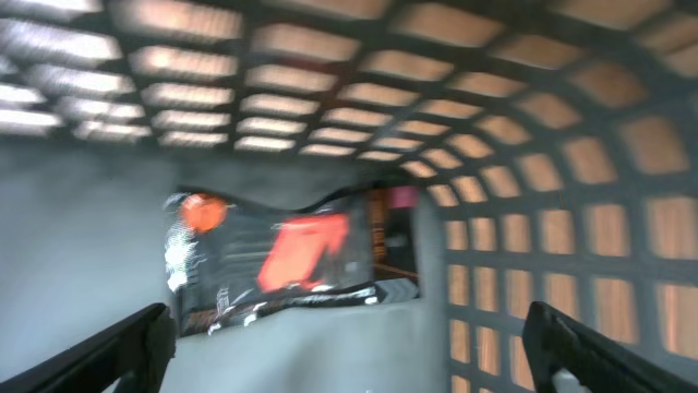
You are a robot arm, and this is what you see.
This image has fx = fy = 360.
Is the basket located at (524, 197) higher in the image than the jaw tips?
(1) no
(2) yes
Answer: (2)
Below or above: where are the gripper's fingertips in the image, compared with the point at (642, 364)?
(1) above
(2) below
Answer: (1)
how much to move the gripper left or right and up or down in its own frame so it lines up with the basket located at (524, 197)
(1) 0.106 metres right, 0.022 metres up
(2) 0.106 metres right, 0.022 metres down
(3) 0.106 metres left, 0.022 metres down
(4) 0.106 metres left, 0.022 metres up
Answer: (2)
